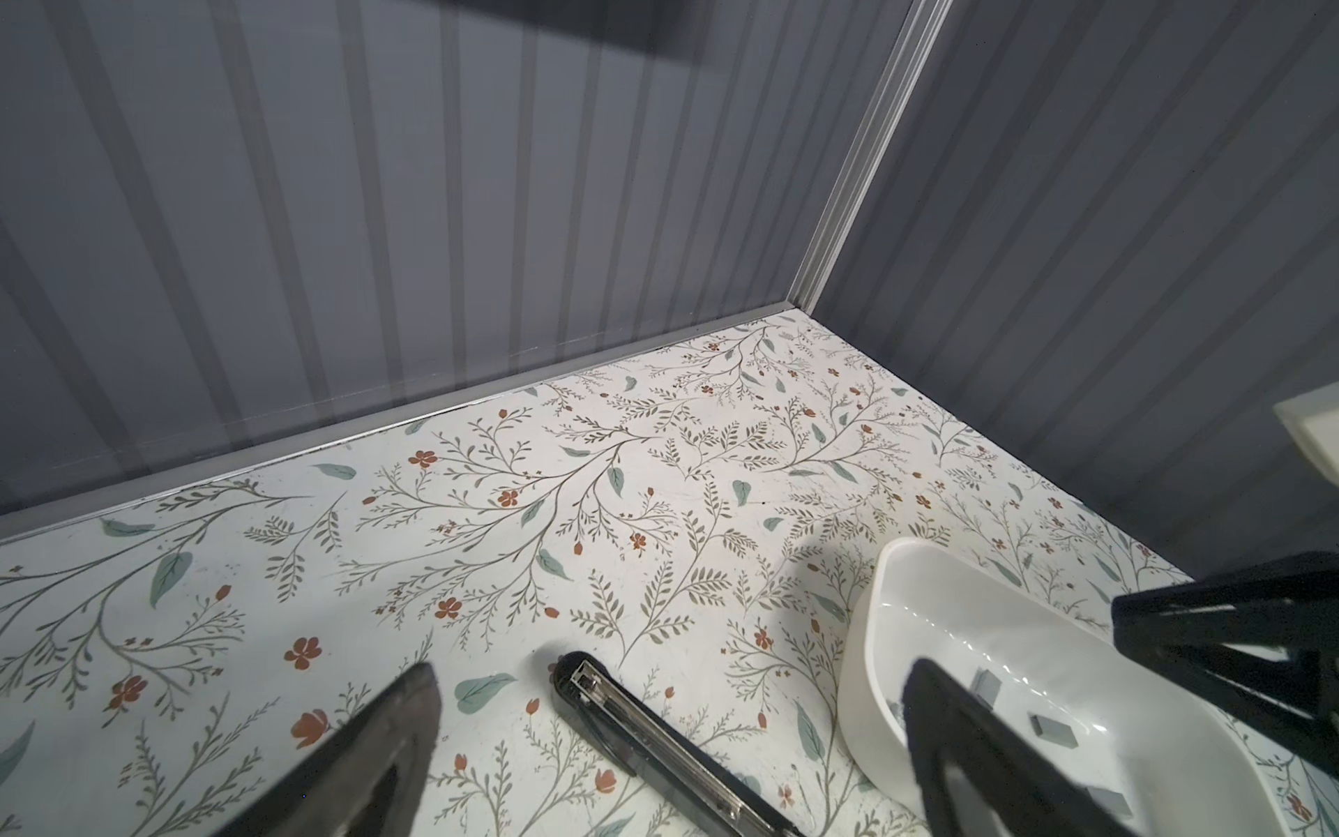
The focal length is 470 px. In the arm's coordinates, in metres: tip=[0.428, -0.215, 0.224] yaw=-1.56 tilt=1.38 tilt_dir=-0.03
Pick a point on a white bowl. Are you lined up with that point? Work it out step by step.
White bowl: at (1155, 751)
Spot straight below the gripper: below the picture
Offset right in the picture ≈ 0.391 m
Offset up in the picture ≈ 0.077 m
Picture right, in the arm's axes = (cos(yaw), sin(yaw)) = (cos(-1.56), sin(-1.56)) = (0.011, -1.000)
Picture up, in the arm's axes = (-sin(yaw), cos(yaw)) = (1.000, 0.011)
Move = offset right * picture right + offset up * picture up = 0.391 * (0.011, -1.000) + 0.077 * (1.000, 0.011) = (0.081, -0.390) m
New position = tip + move = (0.428, -0.215) + (0.081, -0.390) = (0.509, -0.605) m
Distance to move = sqrt(0.081^2 + (-0.390)^2) = 0.398 m
Lined up (within 0.02 m)? 0.398 >= 0.02, so no
